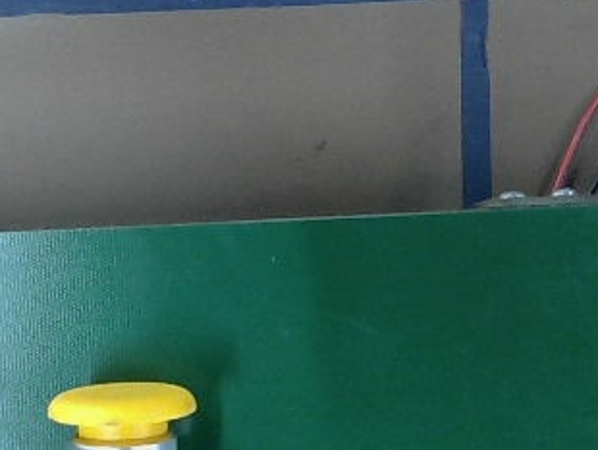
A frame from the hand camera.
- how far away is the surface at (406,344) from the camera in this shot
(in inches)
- 10.0 in
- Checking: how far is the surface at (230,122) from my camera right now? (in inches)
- 12.9 in
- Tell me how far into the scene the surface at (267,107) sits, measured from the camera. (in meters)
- 0.328 m
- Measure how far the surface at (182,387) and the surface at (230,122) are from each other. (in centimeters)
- 11.4 cm
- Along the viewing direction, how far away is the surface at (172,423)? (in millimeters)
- 241 mm
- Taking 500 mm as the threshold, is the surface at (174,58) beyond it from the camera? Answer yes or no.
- No
